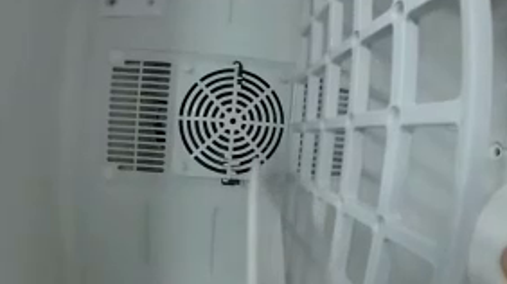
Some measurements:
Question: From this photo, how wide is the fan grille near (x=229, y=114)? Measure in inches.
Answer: 3.0 in

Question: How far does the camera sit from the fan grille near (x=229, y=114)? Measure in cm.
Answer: 19.1 cm

